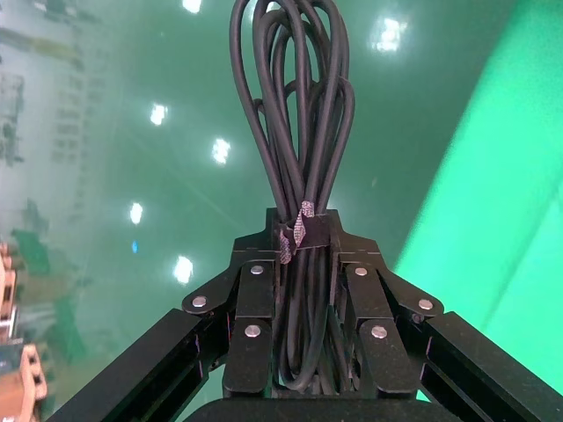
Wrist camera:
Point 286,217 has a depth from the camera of fifteen centimetres.
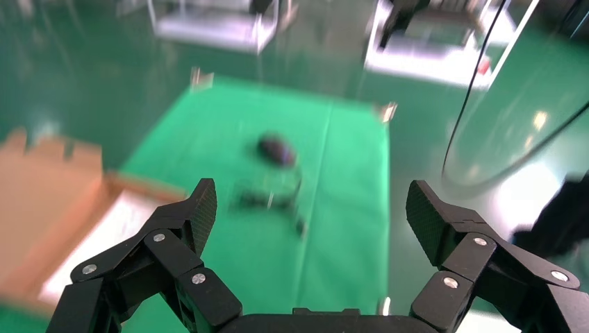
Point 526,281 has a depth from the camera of nine centimetres.
